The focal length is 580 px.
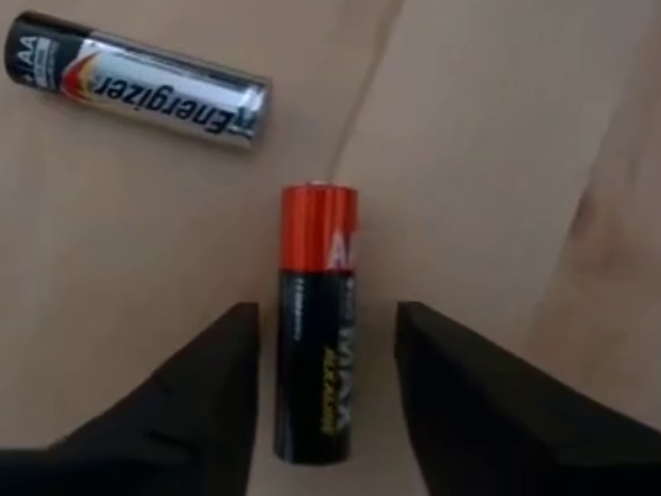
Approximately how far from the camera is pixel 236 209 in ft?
0.369

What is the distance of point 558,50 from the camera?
0.118 meters

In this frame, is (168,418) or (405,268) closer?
(168,418)

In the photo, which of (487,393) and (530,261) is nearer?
(487,393)

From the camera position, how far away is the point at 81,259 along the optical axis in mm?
110

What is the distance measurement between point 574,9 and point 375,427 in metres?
0.091

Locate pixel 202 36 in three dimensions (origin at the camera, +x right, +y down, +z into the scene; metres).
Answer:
(-0.026, -0.042, 0.112)

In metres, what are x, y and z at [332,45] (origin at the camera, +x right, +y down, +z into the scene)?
(0.000, -0.040, 0.114)

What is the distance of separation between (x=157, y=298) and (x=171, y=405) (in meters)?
0.050

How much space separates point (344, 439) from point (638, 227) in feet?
0.231

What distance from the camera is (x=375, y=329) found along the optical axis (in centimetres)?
11.5

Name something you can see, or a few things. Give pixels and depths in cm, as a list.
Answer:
- silver battery (143,81): 10.0 cm

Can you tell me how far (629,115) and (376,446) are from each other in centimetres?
8.2

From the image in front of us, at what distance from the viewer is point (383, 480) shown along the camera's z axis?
11.5cm

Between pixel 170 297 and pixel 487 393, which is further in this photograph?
pixel 170 297

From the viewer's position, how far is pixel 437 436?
0.087 meters

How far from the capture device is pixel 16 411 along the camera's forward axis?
10.9 cm

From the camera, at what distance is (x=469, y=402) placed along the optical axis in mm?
77
